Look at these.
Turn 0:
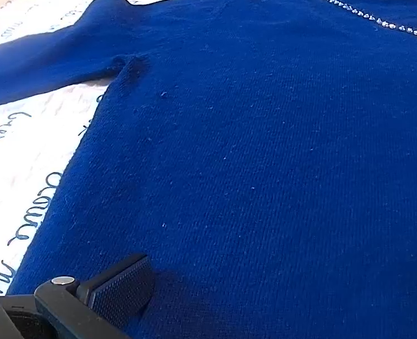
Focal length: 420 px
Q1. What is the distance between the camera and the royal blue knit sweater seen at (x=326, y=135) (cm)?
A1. Around 19.9 cm

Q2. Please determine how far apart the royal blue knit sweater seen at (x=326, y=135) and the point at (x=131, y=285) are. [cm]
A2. Around 12.2 cm

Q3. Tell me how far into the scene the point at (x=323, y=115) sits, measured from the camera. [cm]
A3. Around 21.1 cm

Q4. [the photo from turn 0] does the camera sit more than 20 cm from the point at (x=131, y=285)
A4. No

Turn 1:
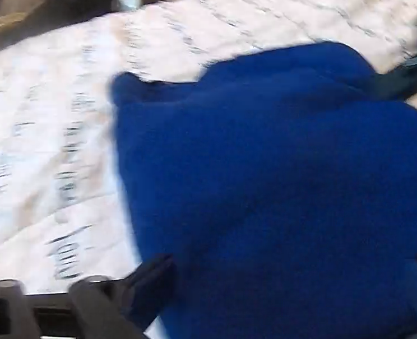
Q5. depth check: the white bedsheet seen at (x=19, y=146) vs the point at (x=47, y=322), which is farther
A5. The white bedsheet seen at (x=19, y=146)

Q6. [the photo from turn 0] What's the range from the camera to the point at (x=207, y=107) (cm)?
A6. Around 22.7 cm

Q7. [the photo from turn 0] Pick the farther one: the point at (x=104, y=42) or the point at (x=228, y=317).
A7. The point at (x=104, y=42)

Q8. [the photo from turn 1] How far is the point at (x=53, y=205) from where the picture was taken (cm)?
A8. Around 26.0 cm

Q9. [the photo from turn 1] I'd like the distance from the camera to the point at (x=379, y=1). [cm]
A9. Around 55.6 cm

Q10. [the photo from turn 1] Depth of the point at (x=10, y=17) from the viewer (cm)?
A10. Around 75.8 cm

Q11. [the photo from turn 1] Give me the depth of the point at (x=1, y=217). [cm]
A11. Around 25.9 cm

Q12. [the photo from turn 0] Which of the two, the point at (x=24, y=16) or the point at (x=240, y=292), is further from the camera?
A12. The point at (x=24, y=16)

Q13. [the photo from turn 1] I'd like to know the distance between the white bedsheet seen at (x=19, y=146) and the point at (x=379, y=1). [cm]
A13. Around 52.7 cm

